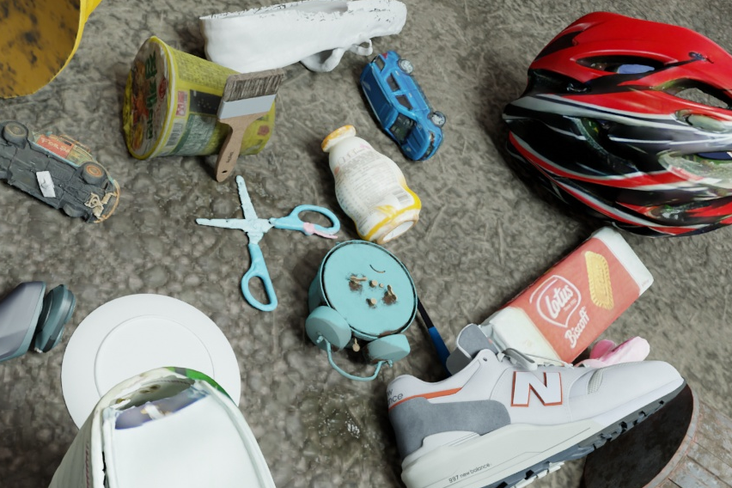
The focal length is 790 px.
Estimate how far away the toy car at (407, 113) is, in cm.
79.3
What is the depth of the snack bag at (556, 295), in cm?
75.4
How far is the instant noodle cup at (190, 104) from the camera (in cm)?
67.2
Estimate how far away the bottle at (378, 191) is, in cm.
71.6
